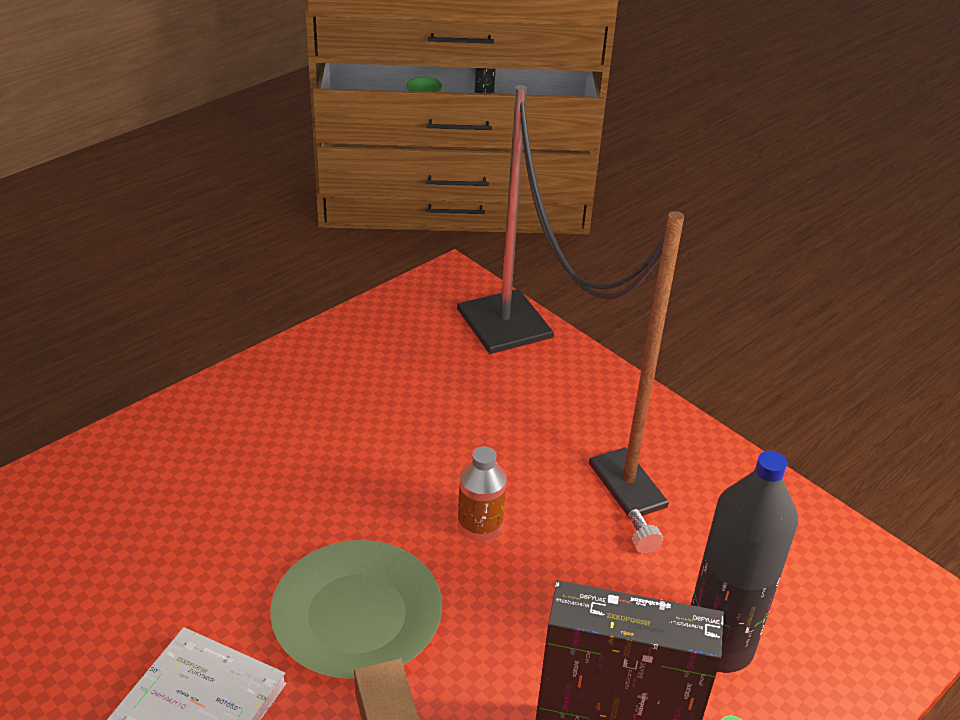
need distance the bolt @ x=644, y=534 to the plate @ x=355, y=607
around 0.38 meters
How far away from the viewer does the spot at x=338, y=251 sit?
around 3.07 meters
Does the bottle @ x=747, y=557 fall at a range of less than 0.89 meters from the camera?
nope
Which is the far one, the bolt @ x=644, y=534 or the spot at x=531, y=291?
the spot at x=531, y=291
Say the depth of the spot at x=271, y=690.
around 1.26 meters
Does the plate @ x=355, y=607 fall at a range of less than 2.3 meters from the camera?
yep
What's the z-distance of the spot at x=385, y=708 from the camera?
around 1.21 meters
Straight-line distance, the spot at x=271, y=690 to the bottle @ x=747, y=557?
around 0.55 meters
